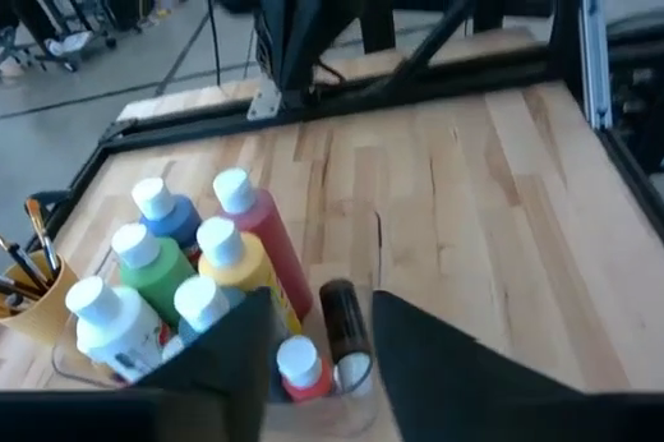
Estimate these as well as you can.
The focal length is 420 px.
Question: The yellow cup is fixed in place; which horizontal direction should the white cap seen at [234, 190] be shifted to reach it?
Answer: left

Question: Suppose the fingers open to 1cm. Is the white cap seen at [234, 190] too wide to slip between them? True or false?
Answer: true

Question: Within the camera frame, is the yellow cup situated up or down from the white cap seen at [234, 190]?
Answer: down

